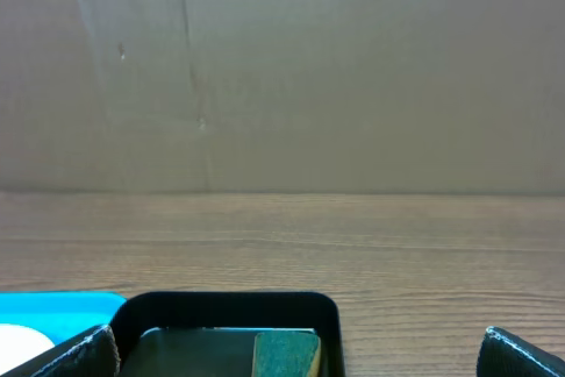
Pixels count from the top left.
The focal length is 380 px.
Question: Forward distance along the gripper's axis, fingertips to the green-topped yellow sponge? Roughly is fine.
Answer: about 15cm

